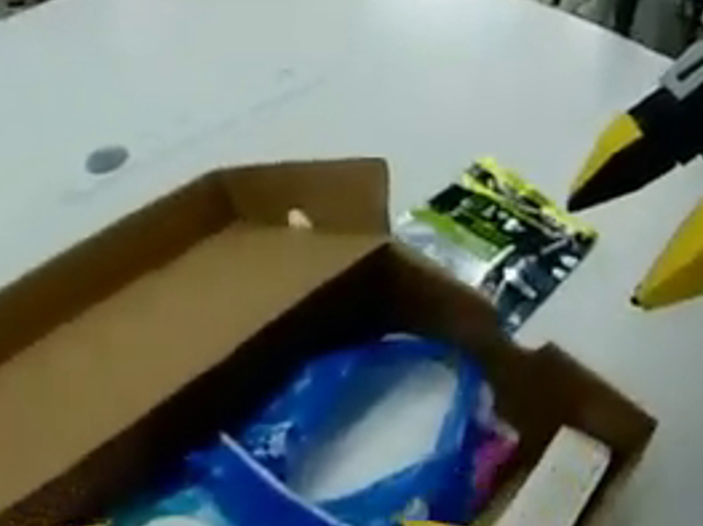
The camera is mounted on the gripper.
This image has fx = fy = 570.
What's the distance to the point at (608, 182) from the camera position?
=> ~22.3 centimetres.
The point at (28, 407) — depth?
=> ~23.0 centimetres.
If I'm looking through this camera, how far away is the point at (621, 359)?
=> ~33.3 centimetres.
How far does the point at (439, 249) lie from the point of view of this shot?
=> ~39.3 centimetres.
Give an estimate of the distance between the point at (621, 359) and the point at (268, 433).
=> ~23.4 centimetres.
